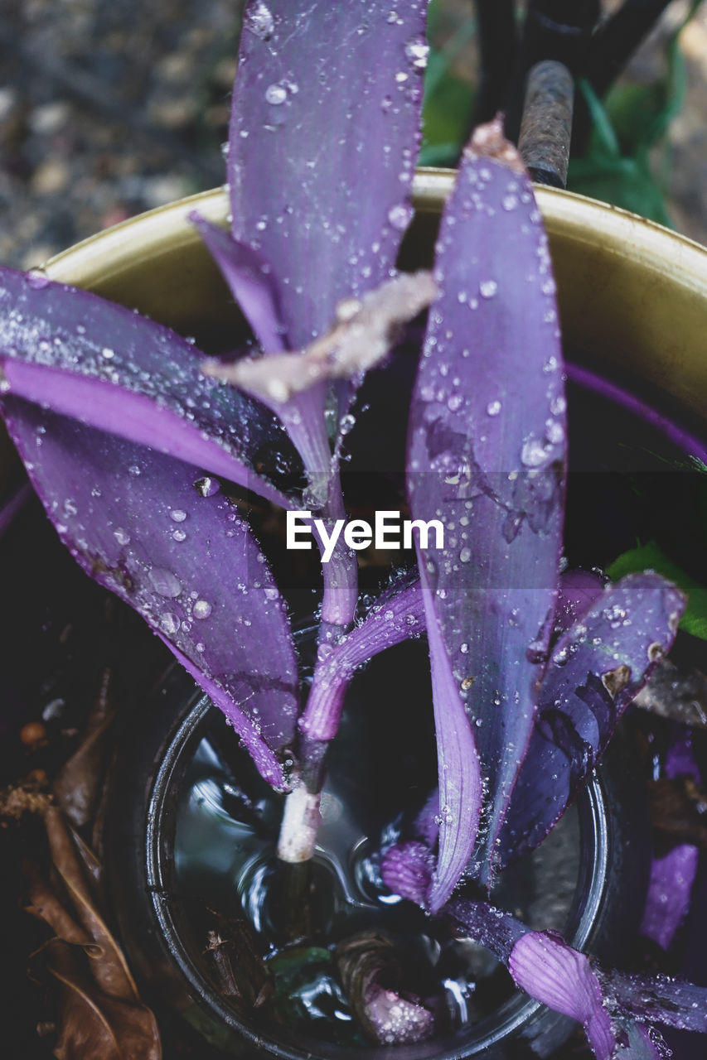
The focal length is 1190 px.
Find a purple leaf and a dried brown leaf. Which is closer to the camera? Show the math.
Purple leaf: at (492, 458), depth ≈ 19.9 cm
Dried brown leaf: at (336, 344), depth ≈ 16.5 cm
Compare the depths: 16.5 < 19.9
Closer: dried brown leaf
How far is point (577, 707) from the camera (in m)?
0.223
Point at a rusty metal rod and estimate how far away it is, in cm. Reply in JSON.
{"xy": [547, 123], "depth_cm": 25.4}
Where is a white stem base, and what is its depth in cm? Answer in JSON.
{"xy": [299, 826], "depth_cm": 25.0}
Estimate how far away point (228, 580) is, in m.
0.221
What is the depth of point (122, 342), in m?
0.202
